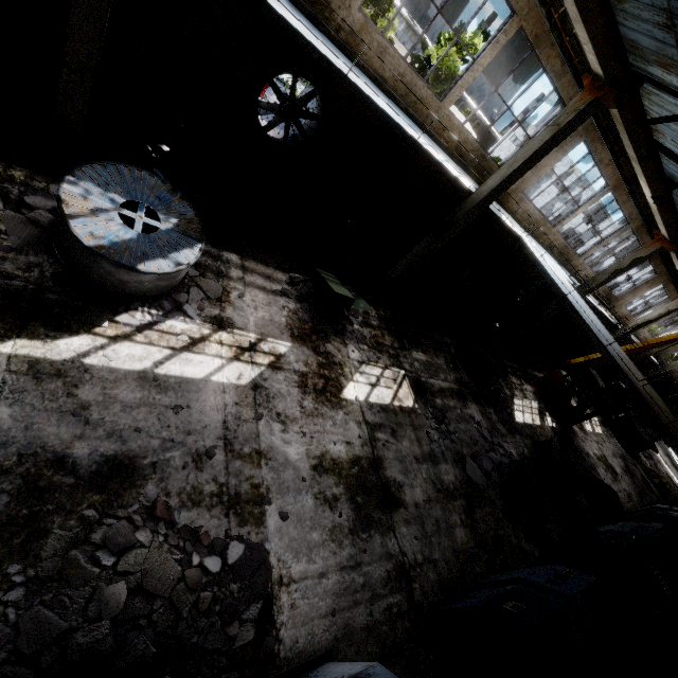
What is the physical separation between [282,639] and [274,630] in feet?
0.48

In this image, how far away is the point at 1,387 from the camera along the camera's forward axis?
4055 millimetres

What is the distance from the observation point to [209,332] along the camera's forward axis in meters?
6.41

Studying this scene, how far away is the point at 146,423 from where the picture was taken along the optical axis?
4848 mm

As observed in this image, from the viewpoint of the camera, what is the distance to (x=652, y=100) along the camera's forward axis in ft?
38.5

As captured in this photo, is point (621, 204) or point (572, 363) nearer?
point (621, 204)

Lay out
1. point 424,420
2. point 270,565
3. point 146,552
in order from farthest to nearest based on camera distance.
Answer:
point 424,420 > point 270,565 > point 146,552

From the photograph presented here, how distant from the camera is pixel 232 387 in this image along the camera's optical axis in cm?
607

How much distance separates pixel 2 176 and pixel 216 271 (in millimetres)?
3586

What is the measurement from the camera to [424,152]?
31.4ft

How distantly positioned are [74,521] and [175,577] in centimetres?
130

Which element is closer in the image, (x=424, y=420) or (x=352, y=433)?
(x=352, y=433)

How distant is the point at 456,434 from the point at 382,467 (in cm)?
362

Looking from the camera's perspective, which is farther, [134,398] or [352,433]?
[352,433]

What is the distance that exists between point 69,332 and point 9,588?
3048 mm

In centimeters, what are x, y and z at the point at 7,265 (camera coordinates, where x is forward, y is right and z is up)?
(484, -473, 105)

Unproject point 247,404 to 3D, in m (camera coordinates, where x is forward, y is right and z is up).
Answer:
(6.07, -1.64, -1.17)

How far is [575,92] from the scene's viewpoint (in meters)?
11.6

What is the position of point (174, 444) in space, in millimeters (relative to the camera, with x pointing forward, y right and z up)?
(4922, -2392, -1530)

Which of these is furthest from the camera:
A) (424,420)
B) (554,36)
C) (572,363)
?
(572,363)

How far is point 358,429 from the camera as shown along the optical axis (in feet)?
24.6

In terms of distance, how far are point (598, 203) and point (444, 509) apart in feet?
191

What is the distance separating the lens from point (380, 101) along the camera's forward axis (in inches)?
348
